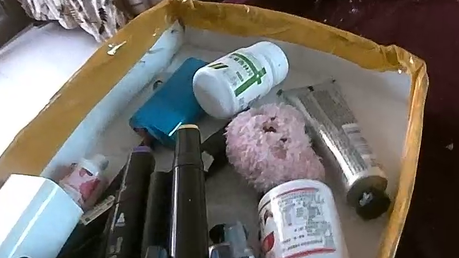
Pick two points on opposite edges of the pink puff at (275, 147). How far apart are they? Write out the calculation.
Actual size ≈ 4.1 cm
Edge pixels: (228, 160), (309, 139)
Size in the image = sqrt((309 - 228)^2 + (160 - 139)^2) = 84 px
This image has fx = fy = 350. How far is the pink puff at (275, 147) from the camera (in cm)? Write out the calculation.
Depth = focal length * actual size / size in the image = 350 * 4.1 / 84 = 17.1 cm
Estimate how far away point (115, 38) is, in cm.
21.2
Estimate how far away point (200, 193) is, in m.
0.14
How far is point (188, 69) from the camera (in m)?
0.22
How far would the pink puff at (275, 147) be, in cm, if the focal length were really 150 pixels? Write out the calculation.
Depth = focal length * actual size / size in the image = 150 * 4.1 / 84 = 7.3 cm
